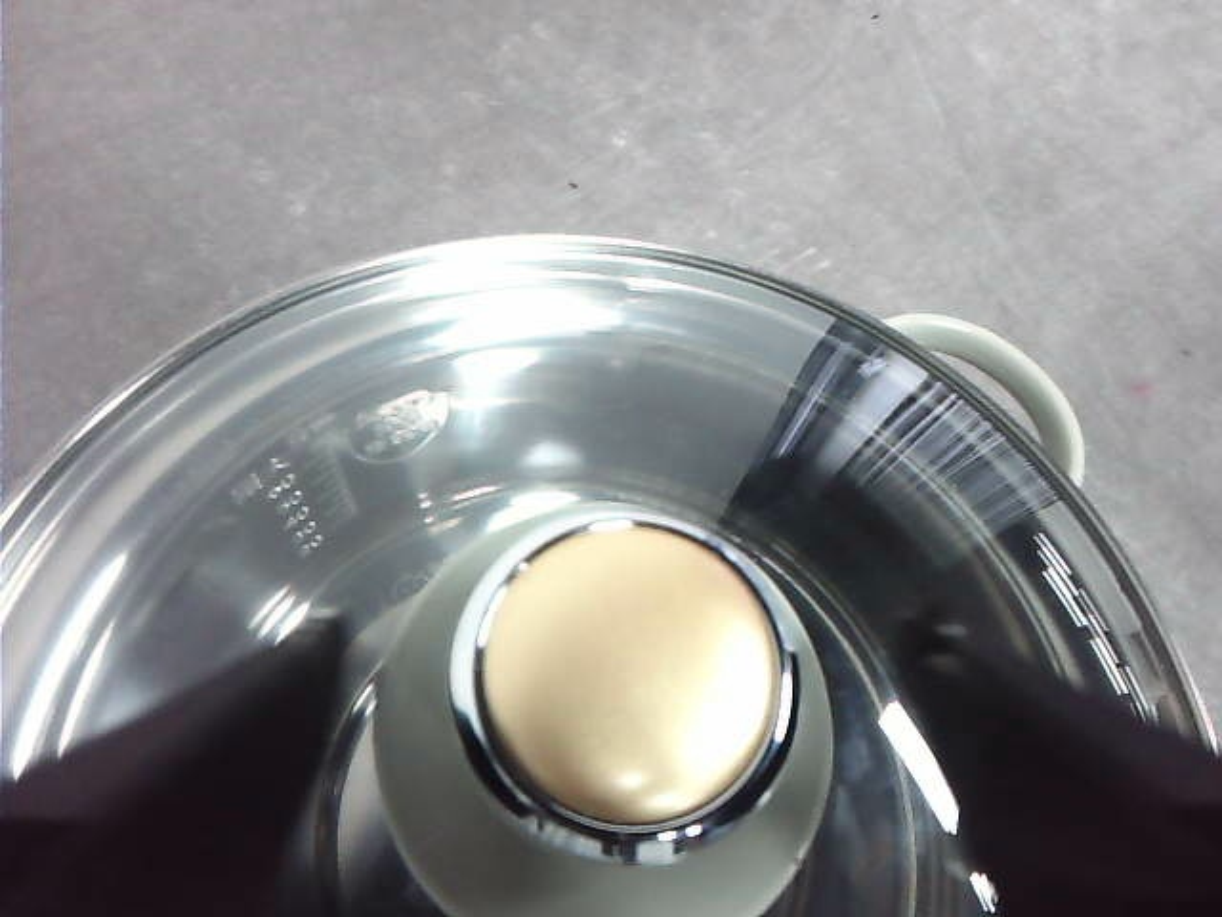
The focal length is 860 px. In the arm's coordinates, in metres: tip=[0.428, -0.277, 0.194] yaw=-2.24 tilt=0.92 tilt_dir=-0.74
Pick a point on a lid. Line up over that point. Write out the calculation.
Lid: pixel (379, 434)
Spot straight below the gripper: (624, 634)
Gap right in the image ~ -0.054 m
Gap up in the image ~ 0.068 m
Image right, in the arm's axes = (cos(yaw), sin(yaw)) = (cos(-2.24), sin(-2.24)) = (-0.620, -0.784)
Image up, in the arm's axes = (-sin(yaw), cos(yaw)) = (0.784, -0.620)
Move = gap right * image right + gap up * image up = -0.054 * (-0.620, -0.784) + 0.068 * (0.784, -0.620) = (0.087, 0.000) m
New position = tip + move = (0.428, -0.277) + (0.087, 0.000) = (0.515, -0.277) m
Length of the move = sqrt(0.087**2 + 0.000**2) = 0.087 m
Already lined up (within 0.02 m)? 0.087 >= 0.02, so no
